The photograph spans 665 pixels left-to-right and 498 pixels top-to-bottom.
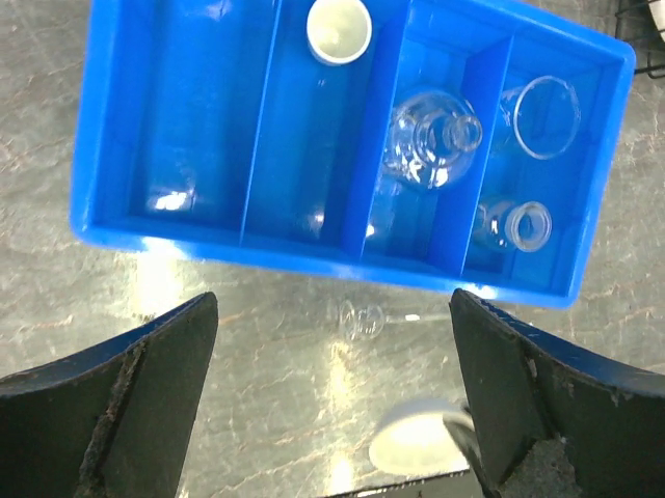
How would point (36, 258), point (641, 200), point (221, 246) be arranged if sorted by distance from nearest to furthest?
1. point (221, 246)
2. point (36, 258)
3. point (641, 200)

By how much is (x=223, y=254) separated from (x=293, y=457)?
0.223m

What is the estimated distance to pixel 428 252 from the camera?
35.8cm

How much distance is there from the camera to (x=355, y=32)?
285mm

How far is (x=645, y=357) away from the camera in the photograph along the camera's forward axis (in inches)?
18.14

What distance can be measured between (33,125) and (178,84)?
100 millimetres

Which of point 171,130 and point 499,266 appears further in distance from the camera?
point 499,266

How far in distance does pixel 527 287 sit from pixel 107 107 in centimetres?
30.5

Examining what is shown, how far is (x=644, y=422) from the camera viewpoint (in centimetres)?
5.5

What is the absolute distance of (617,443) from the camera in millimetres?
61

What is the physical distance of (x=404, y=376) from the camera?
0.381m

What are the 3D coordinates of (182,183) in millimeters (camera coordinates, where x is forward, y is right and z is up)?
(301, -116, 50)

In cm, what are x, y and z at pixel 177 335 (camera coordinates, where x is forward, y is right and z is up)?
(11.2, -4.4, -2.3)

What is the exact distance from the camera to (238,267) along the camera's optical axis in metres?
0.325

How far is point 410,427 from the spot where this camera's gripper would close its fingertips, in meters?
0.114

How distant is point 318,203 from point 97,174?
16.1cm

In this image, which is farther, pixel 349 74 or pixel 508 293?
pixel 349 74

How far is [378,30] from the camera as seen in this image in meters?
0.314

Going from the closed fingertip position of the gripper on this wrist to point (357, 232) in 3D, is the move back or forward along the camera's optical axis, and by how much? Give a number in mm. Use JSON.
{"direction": "forward", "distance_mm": 149}

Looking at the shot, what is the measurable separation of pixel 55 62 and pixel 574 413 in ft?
1.133

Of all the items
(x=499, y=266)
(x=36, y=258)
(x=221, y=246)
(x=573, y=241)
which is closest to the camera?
(x=221, y=246)

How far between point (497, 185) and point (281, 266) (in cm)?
22.5

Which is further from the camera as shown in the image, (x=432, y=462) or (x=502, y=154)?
(x=502, y=154)

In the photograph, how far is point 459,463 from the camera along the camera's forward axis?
0.800 ft

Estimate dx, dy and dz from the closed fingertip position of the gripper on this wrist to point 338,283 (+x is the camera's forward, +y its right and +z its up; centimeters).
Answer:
(20.0, 0.1, -1.0)

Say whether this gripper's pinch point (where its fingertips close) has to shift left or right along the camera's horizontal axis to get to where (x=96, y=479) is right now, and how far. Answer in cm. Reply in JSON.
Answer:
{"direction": "left", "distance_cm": 4.4}

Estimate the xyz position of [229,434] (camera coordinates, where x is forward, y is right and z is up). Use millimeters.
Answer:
(344, -93, -156)
